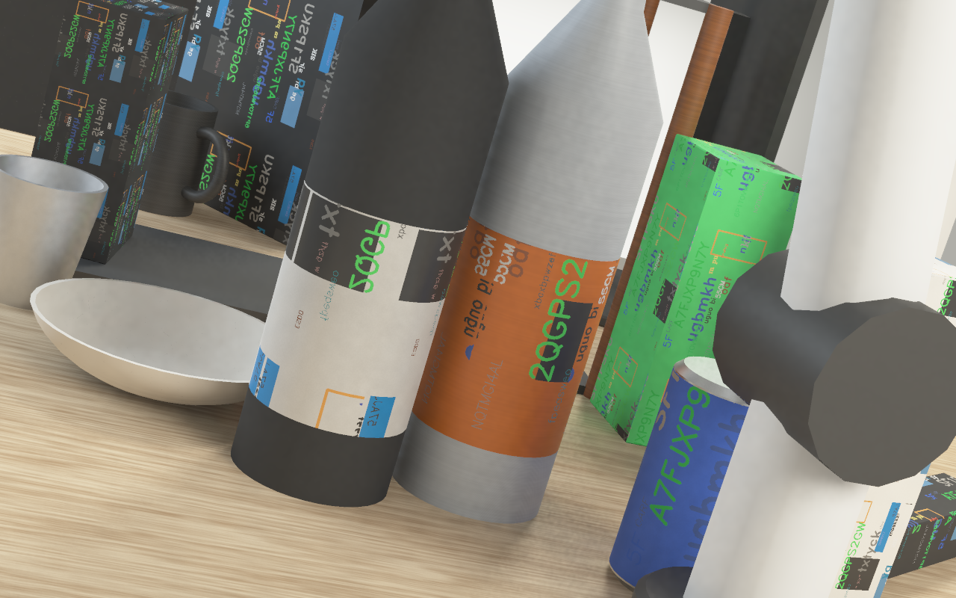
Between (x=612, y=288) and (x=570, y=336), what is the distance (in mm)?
652

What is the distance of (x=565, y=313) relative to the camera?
2.981 feet

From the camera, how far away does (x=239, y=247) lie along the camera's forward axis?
135.2 centimetres

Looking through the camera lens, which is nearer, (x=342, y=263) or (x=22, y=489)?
(x=22, y=489)

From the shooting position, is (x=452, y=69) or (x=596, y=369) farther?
(x=596, y=369)

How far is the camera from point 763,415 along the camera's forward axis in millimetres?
775

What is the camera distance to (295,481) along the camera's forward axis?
2.902 ft

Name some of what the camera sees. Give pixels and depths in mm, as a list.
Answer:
- box (110,103): 1144 mm

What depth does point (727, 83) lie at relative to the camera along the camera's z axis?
1482 mm

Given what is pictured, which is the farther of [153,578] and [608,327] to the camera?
[608,327]

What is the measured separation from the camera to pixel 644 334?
45.55 inches

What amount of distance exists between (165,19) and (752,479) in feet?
1.825

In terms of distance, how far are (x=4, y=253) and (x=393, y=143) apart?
0.319m

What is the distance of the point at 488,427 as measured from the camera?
3.015 ft

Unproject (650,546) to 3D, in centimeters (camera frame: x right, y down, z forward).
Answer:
(8.9, 12.9, 88.6)

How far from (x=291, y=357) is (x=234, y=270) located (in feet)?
1.289

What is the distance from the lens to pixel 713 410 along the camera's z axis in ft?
2.833

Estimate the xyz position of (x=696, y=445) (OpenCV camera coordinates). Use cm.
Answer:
(11.1, 7.4, 86.9)
